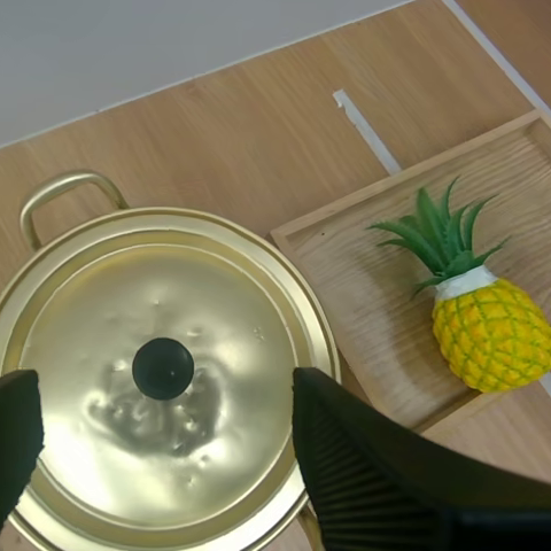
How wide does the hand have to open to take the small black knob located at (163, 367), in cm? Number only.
2.5
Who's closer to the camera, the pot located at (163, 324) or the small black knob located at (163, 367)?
small black knob
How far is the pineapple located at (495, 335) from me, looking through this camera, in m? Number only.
0.248
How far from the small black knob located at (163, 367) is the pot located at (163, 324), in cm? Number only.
3.6
